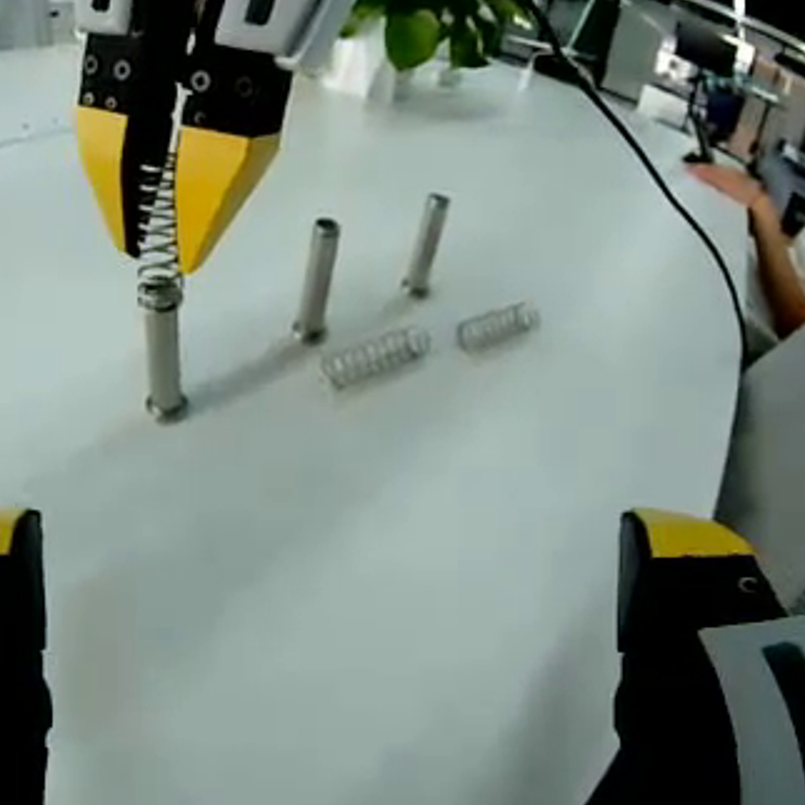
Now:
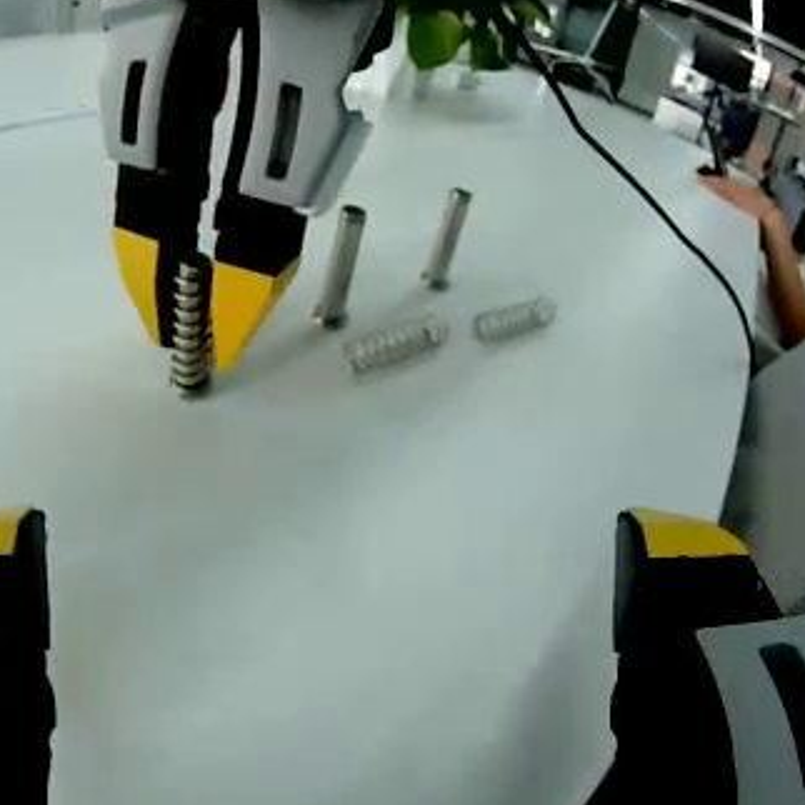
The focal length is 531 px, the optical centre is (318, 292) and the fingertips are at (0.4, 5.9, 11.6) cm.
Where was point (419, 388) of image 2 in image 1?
[404, 399]
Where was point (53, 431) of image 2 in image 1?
[44, 451]
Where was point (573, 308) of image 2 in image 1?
[559, 311]
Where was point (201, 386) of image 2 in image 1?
[181, 409]
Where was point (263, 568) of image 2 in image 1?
[253, 585]
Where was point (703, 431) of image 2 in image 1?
[697, 429]
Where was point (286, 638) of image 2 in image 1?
[278, 652]
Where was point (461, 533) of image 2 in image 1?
[448, 547]
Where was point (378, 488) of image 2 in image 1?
[363, 505]
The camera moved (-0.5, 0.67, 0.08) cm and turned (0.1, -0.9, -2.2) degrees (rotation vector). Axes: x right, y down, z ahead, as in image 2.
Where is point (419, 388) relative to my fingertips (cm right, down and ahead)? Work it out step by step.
In image 1: (404, 399)
Lens distortion: small
Without the rotation = (404, 399) rotated by (-0.1, 0.9, 2.2) degrees = (408, 404)
Disparity in y = 404 − 388 = 16 px
Pixels from centre = 404 − 292 = 112 px
Depth = (focal length × move down − pixels from centre × move ahead) ÷ disparity = (531 × 0.67 − 112 × 0.08) ÷ 16 = (355.77 − 8.96) ÷ 16 = 346.81 ÷ 16 = 21.7 cm
Right of the camera = (x − centre x) × depth ÷ focal length = (419 − 318) × 21.7 ÷ 531 = 4.1 cm
Down from the camera = (y − centre y) × depth ÷ focal length = (388 − 292) × 21.7 ÷ 531 = 3.9 cm
Offset = (right, down, depth) − fingertips = (4.1, 3.9, 21.7) − (0.4, 5.9, 11.6) = (3.7, -2.0, 10.1) cm
Would the fingertips close on that exact spot? no
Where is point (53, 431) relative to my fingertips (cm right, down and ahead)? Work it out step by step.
In image 1: (44, 451)
Lens distortion: too large to triangulate
Depth ≈ 17.0 cm
Right of the camera ≈ -9.6 cm
Down from the camera ≈ 5.0 cm
Offset = (right, down, depth) − fingertips = (-9.6, 5.0, 17.0) − (0.4, 5.9, 11.6) = (-10.0, -0.9, 5.4) cm
Would the fingertips close on that exact spot? no
